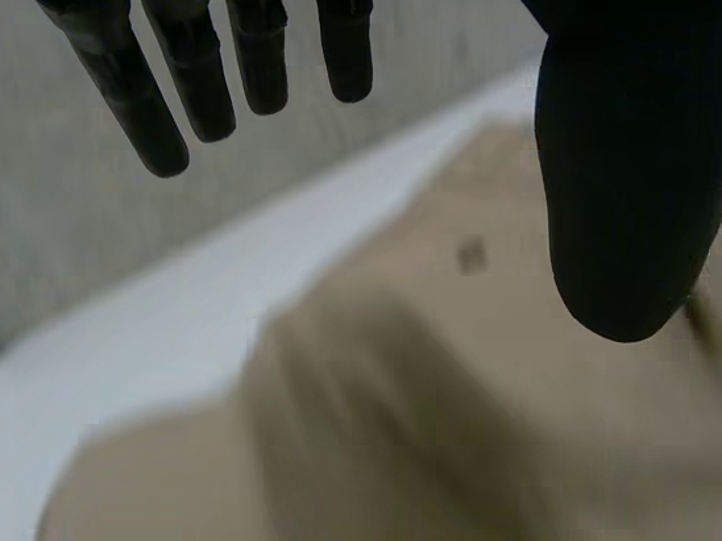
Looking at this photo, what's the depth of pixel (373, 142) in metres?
Roughly 0.753 metres

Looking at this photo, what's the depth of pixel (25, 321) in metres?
Roughly 0.684 metres

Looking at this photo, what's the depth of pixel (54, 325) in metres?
Roughly 0.682 metres

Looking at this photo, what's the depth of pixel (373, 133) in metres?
Roughly 0.746 metres

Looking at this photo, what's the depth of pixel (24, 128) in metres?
Roughly 0.607 metres

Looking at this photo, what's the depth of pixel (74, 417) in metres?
Roughly 0.443 metres

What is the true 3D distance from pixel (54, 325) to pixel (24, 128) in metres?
Roughly 0.256 metres

